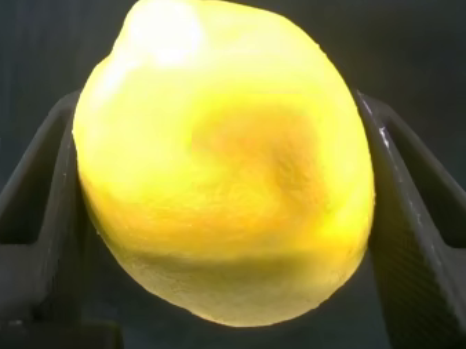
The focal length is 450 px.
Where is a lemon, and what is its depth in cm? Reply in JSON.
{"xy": [226, 164], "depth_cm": 8.4}
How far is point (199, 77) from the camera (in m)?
0.08
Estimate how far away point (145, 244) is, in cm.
9.2
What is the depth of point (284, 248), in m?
0.09
